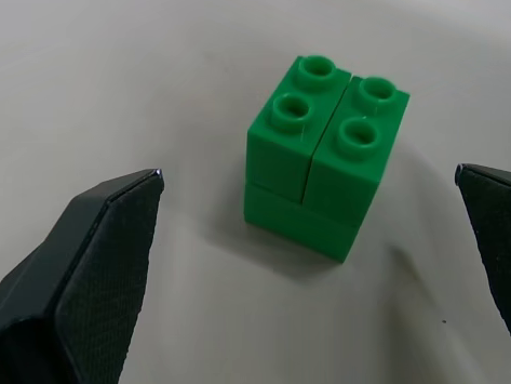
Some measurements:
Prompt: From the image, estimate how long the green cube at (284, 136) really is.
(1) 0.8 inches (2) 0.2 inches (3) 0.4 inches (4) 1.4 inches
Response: (4) 1.4 inches

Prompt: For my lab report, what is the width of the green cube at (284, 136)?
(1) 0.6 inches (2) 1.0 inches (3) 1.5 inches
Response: (1) 0.6 inches

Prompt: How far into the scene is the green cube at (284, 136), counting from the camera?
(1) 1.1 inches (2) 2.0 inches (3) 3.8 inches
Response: (3) 3.8 inches

